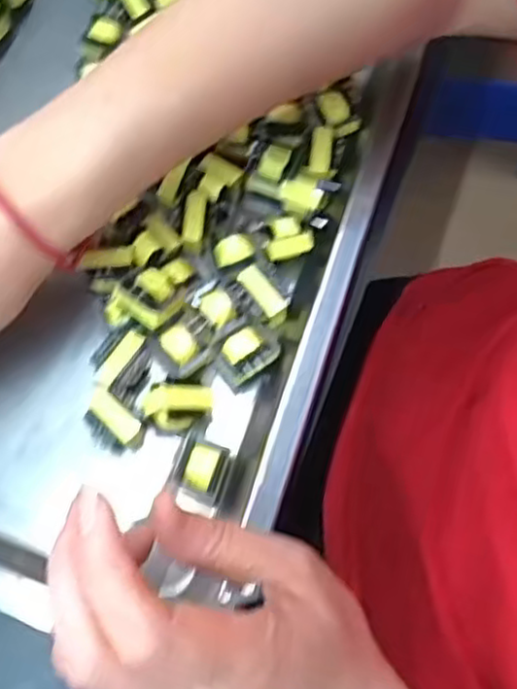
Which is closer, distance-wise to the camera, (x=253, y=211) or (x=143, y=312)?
(x=143, y=312)

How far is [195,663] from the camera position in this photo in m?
0.197

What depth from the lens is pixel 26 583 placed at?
0.262 meters

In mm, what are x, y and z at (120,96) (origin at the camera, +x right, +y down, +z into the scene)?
(-53, -93, 249)

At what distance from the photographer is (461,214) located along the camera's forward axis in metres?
1.195

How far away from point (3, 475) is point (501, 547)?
8.85 inches

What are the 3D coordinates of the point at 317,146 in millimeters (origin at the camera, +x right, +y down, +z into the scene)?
(27, -98, 336)

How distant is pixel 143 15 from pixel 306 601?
0.293m

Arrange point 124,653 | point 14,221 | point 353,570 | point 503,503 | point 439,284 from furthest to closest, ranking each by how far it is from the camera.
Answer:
point 439,284 > point 353,570 > point 503,503 > point 14,221 > point 124,653

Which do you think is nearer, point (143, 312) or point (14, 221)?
point (14, 221)

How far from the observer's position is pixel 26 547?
277 mm

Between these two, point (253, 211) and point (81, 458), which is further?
point (253, 211)

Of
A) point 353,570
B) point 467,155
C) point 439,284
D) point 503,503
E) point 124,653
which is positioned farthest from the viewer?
point 467,155

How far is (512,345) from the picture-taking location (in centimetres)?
36.6

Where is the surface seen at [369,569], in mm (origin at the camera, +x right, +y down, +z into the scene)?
(58, 122, 397)

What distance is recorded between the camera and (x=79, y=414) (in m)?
0.299

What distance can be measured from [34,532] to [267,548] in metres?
0.101

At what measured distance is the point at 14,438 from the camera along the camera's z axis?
29.4 cm

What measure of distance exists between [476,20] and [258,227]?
0.407ft

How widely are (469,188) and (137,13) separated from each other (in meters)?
0.914

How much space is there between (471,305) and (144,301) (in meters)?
0.234

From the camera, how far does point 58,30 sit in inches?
15.48

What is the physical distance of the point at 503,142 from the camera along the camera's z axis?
1.105 m
